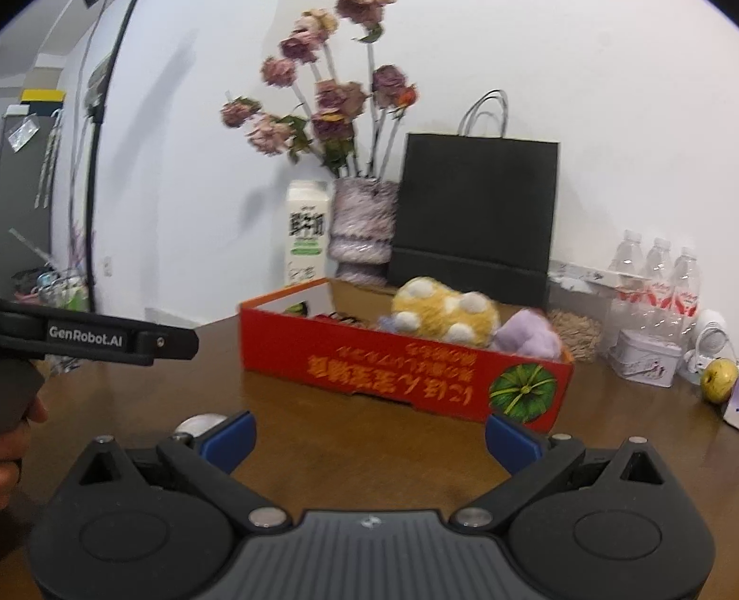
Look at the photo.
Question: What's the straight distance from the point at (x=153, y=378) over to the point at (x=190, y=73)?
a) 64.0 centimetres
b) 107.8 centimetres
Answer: b

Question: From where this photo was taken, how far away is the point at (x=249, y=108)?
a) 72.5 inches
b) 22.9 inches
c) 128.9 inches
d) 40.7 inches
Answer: b

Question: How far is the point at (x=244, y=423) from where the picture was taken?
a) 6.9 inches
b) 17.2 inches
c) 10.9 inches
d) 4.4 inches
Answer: d

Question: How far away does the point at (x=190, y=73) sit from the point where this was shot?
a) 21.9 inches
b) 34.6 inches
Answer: b

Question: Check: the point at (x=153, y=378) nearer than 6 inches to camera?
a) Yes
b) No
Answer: b

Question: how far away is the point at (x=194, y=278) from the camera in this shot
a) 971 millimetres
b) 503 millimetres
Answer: a

